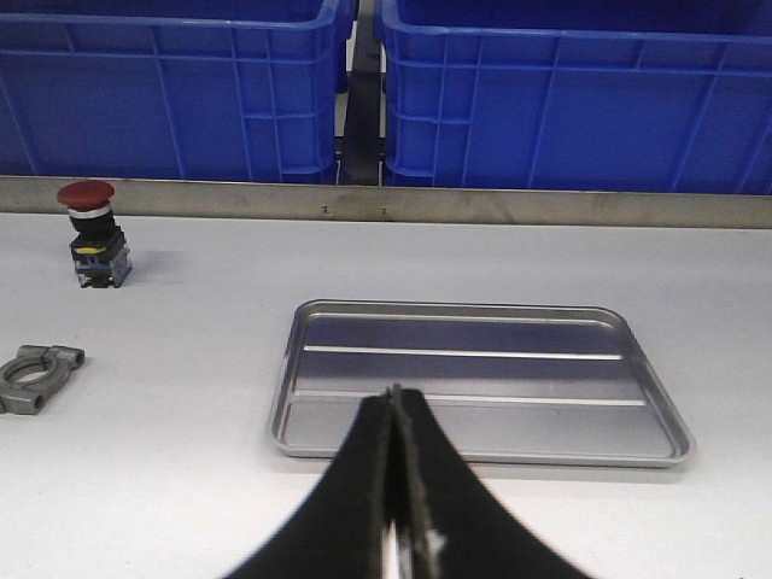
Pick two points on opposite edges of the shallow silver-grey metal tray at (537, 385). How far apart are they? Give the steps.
Real size ≈ 23.5 cm
Edges: (281, 378), (662, 388)
Apparent size = √((662 - 281)² + (388 - 378)²) = 381 px
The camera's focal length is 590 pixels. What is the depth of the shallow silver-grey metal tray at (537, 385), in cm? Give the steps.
Distance = focal length × real size / apparent size = 590 × 23.5 / 381 = 36.4 cm
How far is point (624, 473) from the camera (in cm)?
32.1
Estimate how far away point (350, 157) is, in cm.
61.2
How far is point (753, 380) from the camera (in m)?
0.39
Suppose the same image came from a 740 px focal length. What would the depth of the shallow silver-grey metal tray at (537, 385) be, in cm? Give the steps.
Distance = focal length × real size / apparent size = 740 × 23.5 / 381 = 45.6 cm
